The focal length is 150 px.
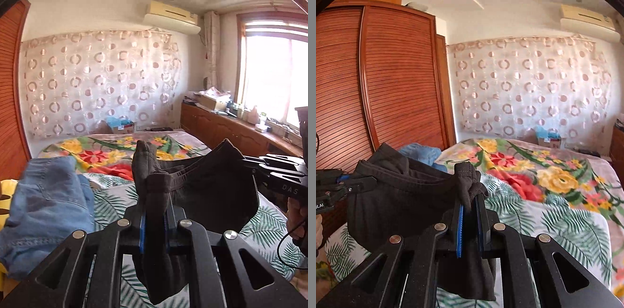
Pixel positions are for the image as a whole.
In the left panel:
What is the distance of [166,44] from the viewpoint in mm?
1517

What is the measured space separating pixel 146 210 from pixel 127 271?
0.174 metres

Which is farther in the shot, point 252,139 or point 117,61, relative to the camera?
point 117,61

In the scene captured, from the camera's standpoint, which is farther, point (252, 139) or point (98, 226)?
point (252, 139)

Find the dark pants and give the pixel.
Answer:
[210, 187]

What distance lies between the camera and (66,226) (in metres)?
0.151

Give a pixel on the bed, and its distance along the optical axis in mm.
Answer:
(111,201), 316 mm

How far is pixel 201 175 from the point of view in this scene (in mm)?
149

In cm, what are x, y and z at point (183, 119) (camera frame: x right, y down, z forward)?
(41.9, -48.7, 203.1)

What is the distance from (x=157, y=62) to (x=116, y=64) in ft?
1.703

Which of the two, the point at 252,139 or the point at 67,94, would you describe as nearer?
the point at 252,139

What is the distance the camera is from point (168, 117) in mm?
1982

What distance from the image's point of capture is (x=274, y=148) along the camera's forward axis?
92.0 centimetres

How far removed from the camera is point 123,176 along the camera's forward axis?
786mm

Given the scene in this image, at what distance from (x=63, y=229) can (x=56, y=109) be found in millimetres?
1755

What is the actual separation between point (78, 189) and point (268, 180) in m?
0.268

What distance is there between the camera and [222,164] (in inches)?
6.12

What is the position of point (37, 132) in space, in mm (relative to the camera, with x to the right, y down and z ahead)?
(-1467, -292, 1412)

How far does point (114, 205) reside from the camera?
30.7 cm
